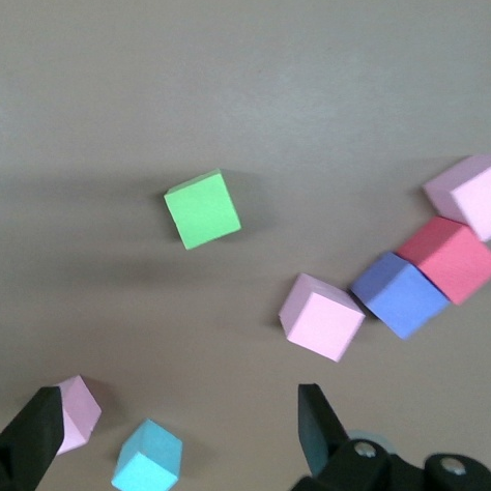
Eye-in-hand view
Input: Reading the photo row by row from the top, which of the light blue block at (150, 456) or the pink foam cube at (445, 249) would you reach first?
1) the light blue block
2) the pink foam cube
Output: 2) the pink foam cube
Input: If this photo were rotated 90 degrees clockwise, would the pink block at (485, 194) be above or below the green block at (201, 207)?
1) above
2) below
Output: 2) below
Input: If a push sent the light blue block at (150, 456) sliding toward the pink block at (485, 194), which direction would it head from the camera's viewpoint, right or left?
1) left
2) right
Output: 2) right
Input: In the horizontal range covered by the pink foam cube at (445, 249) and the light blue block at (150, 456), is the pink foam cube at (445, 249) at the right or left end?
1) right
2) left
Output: 1) right
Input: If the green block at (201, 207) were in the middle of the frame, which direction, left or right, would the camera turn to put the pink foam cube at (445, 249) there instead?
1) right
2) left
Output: 1) right
